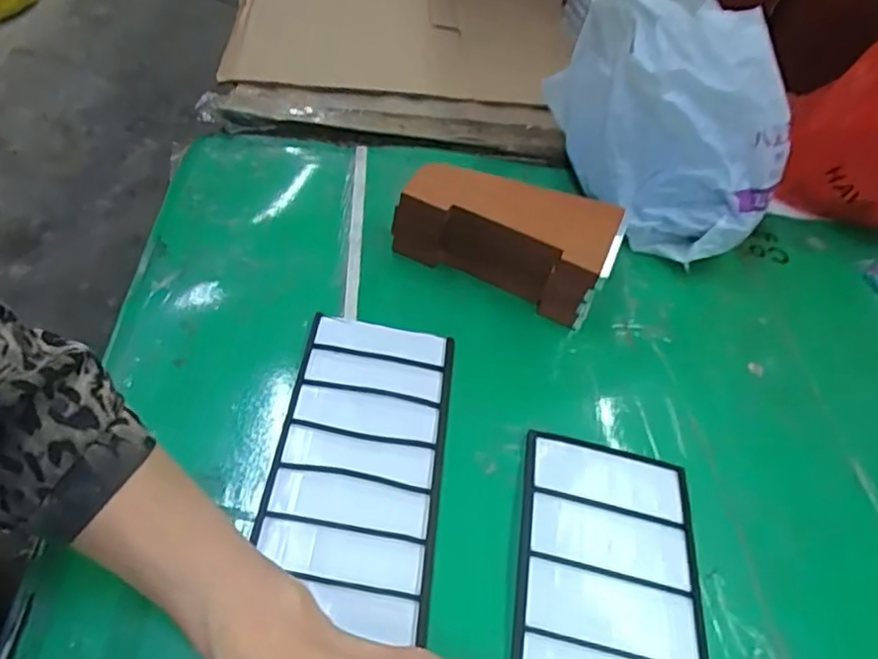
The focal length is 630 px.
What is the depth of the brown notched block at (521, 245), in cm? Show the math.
Edges: (404, 185), (607, 273)
Physical size ≈ 16.8 cm
Size in pixels = √((607 - 404)² + (273 - 185)²) = 221 px
Depth = focal length × physical size / size in pixels = 630 × 16.8 / 221 = 47.9 cm
